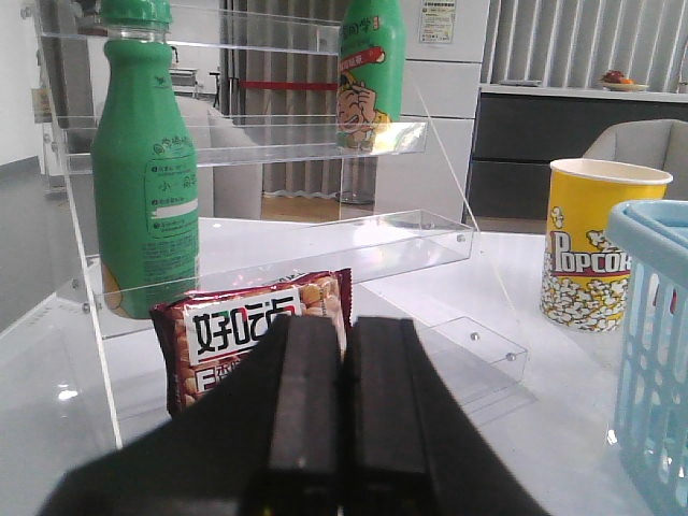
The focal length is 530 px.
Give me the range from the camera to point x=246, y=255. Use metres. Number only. 0.77
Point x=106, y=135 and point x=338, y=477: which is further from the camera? point x=106, y=135
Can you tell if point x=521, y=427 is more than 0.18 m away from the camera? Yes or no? yes
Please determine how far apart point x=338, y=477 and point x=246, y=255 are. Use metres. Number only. 0.72
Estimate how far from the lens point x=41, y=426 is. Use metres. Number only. 0.40
